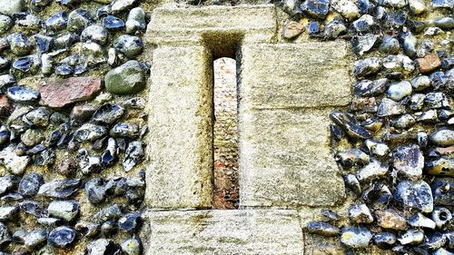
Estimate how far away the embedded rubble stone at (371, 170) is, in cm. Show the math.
Edge pixels: (355, 174), (387, 166)
True size ≈ 14.1 cm
Size in the image = sqrt((387 - 355)^2 + (174 - 166)^2) = 33 px
Focal length ≈ 450 px
Depth = focal length * true size / size in the image = 450 * 14.1 / 33 = 192.3 cm
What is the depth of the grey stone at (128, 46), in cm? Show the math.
Edge pixels: (112, 45), (143, 45)
True size ≈ 15.2 cm
Size in the image = 143 - 112 = 31 px
Depth = focal length * true size / size in the image = 450 * 15.2 / 31 = 220.6 cm
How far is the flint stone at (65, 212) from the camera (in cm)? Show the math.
Edge pixels: (47, 210), (79, 210)
True size ≈ 14.1 cm
Size in the image = 79 - 47 = 32 px
Depth = focal length * true size / size in the image = 450 * 14.1 / 32 = 198.3 cm
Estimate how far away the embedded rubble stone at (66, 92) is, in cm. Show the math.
Edge pixels: (39, 91), (101, 87)
True size ≈ 30.3 cm
Size in the image = sqrt((101 - 39)^2 + (91 - 87)^2) = 62 px
Depth = focal length * true size / size in the image = 450 * 30.3 / 62 = 219.9 cm
